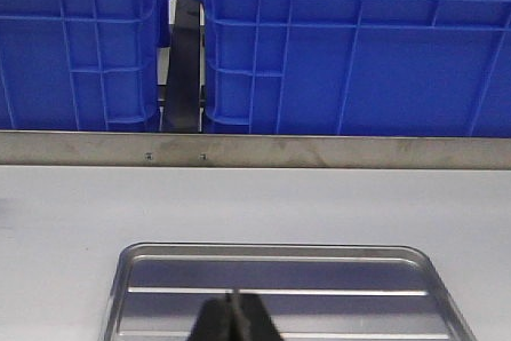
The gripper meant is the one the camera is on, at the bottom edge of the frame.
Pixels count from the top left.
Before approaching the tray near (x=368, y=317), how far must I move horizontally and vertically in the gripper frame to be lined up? It's 9.5 cm to the right and 14.8 cm down.
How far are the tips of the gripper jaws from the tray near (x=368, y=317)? I'd put it at 29.1 cm.
